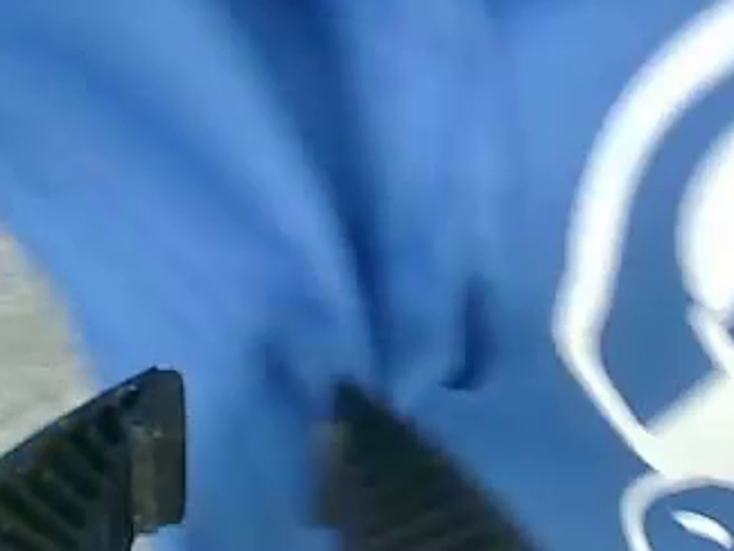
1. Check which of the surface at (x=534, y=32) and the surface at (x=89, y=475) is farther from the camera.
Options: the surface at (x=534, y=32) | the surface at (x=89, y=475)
the surface at (x=534, y=32)
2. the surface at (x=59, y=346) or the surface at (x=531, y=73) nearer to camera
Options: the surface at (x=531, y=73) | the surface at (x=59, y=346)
the surface at (x=531, y=73)
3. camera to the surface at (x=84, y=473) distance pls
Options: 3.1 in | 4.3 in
4.3 in
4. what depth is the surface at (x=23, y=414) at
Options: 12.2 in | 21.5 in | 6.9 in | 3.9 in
6.9 in
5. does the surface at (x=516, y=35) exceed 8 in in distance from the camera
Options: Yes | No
No
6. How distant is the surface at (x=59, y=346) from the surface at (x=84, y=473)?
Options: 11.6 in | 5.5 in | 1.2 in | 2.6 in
2.6 in
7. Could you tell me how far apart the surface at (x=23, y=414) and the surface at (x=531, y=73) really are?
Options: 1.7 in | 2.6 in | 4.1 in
4.1 in
